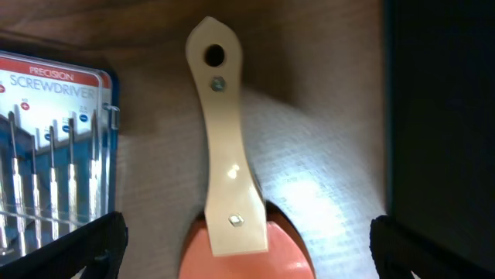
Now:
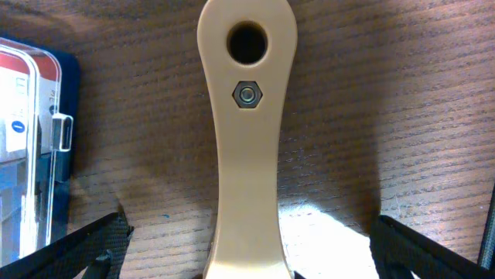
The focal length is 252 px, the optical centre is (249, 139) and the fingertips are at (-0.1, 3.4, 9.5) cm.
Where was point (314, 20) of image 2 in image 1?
[252, 39]
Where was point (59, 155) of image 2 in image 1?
[112, 132]
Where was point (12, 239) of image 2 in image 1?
[85, 190]
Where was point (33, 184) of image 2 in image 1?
[96, 152]
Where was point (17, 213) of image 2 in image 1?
[87, 172]
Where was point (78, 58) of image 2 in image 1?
[118, 73]
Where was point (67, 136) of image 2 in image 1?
[117, 120]
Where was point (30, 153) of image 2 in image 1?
[94, 134]
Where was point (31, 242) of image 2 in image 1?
[96, 191]
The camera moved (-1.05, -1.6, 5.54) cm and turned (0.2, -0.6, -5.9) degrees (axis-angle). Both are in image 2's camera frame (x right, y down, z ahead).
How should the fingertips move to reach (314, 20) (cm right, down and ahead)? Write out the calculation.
Same point in image 1: (252, 39)
Lens distortion: small
Without the rotation = (252, 39) rotated by (-0.2, 0.6, 5.9) degrees = (265, 41)
Shift in x = 265 - 314 = -49 px
Pixels from centre = 265 - 249 = 16 px
Depth = (focal length * move right - pixels from centre * move ahead) / shift = (252 * (-1.05) - 16 * 5.54) / (-49) = (-264.6 - 88.64) / (-49) = -353.24 / (-49) = 7.2 cm
Right of the camera = (x - centre x) * depth / focal length = (314 - 249) * 7.2 / 252 = 1.9 cm
Down from the camera = (y - centre y) * depth / focal length = (20 - 139) * 7.2 / 252 = -3.4 cm
From the fingertips = (right, down, depth) - fingertips = (1.9, -3.4, 7.2) - (-0.1, 3.4, 9.5) = (2.0, -6.8, -2.3) cm
Between the fingers? no
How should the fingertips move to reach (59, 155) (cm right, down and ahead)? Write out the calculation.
Same point in image 1: (112, 132)
Lens distortion: small
Without the rotation = (112, 132) rotated by (-0.2, 0.6, 5.9) degrees = (117, 119)
Shift in x = 117 - 59 = 58 px
Pixels from centre = 117 - 249 = -132 px
Depth = (focal length * move right - pixels from centre * move ahead) / shift = (252 * (-1.05) - (-132) * 5.54) / 58 = (-264.6 - (-731.28)) / 58 = 466.68 / 58 = 8.0 cm
Right of the camera = (x - centre x) * depth / focal length = (59 - 249) * 8.0 / 252 = -6.0 cm
Down from the camera = (y - centre y) * depth / focal length = (155 - 139) * 8.0 / 252 = 0.5 cm
From the fingertips = (right, down, depth) - fingertips = (-6.0, 0.5, 8.0) - (-0.1, 3.4, 9.5) = (-5.9, -2.9, -1.5) cm
Between the fingers? no
